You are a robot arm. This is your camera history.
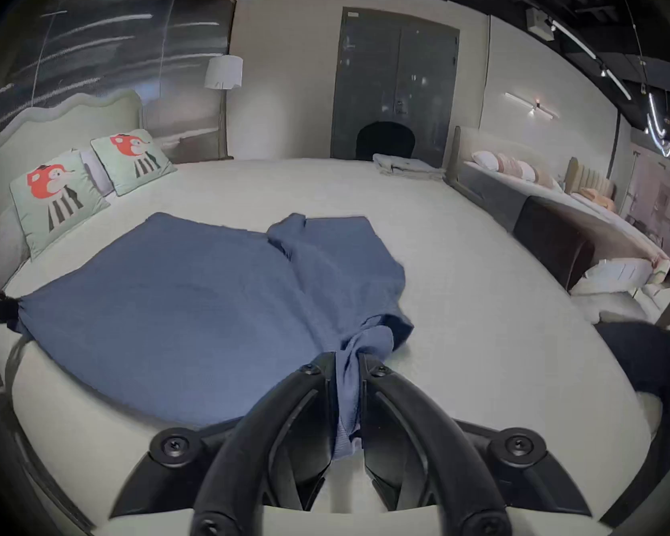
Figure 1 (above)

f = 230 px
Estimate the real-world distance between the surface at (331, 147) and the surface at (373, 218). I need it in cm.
244.1
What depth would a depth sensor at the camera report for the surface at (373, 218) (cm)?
48.9
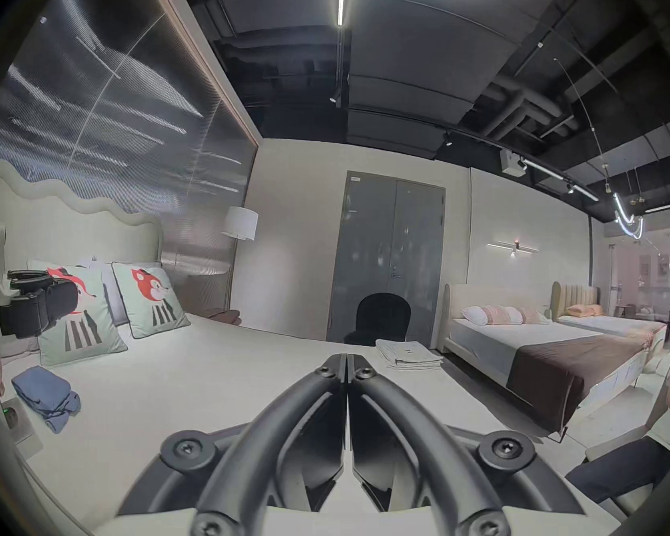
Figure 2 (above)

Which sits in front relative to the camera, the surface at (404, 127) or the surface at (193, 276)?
surface at (193, 276)
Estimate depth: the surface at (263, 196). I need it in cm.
296.2
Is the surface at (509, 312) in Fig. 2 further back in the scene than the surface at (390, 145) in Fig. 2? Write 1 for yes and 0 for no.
0
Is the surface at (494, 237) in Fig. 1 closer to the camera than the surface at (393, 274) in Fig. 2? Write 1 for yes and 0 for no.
1
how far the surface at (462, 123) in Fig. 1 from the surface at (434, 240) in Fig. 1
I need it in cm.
284.4
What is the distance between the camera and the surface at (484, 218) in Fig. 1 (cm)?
56.3
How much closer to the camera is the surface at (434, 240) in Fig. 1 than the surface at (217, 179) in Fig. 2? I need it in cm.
179.5
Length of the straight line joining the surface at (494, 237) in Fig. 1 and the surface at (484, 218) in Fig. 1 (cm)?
13.7
